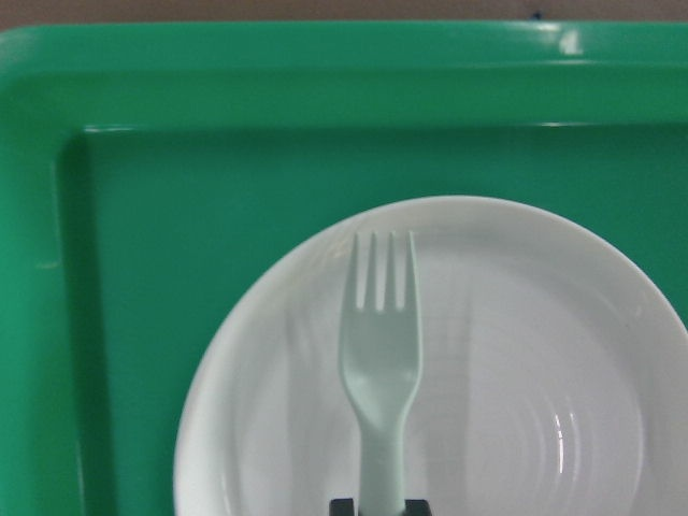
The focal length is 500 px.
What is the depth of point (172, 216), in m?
0.172
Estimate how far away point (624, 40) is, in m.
0.151
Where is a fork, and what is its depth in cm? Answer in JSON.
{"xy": [381, 343], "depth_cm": 16.5}
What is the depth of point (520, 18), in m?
0.183
